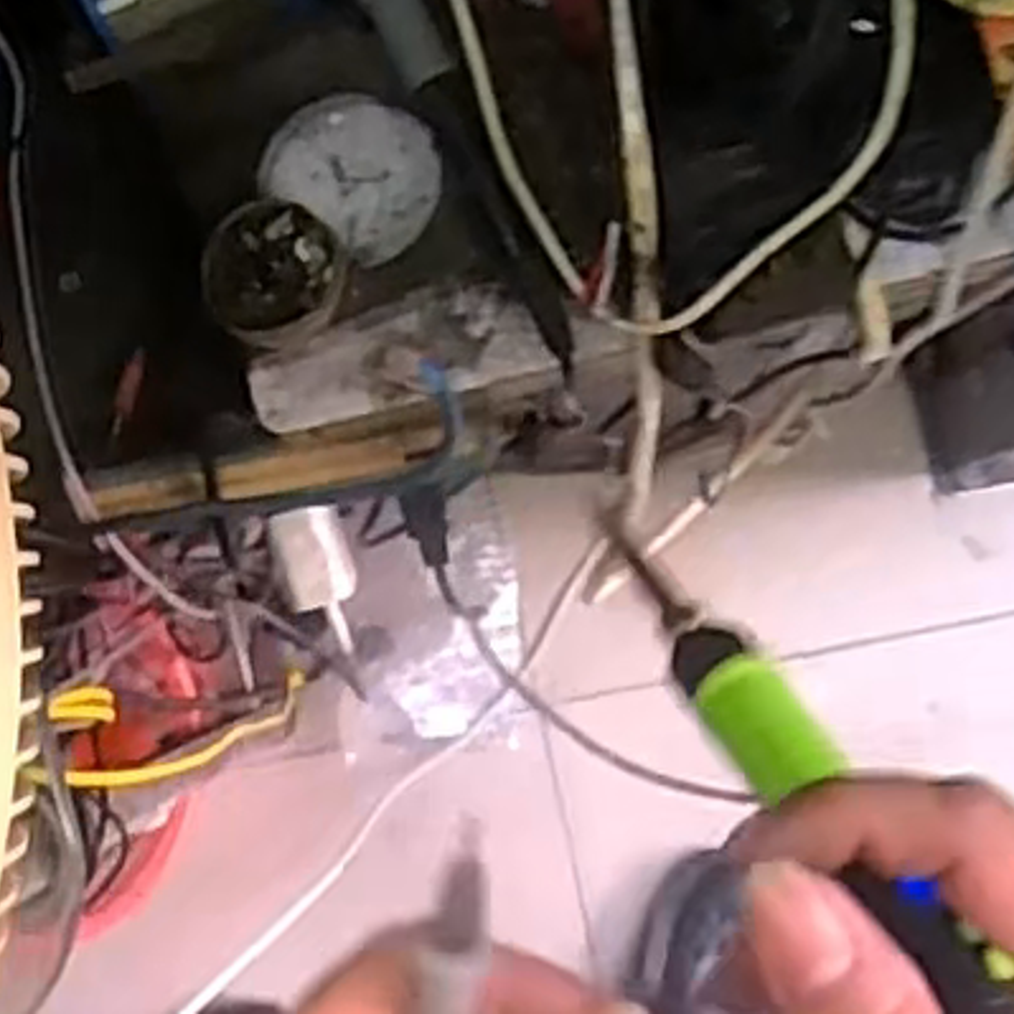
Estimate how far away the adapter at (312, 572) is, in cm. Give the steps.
Opposite edges: (301, 508), (346, 655)
Real size ≈ 6.4 cm
Apparent size = √((346 - 301)² + (655 - 508)²) = 154 px
Focal length ≈ 1570 px
Distance from the camera = focal length × real size / apparent size = 1570 × 6.4 / 154 = 65.2 cm
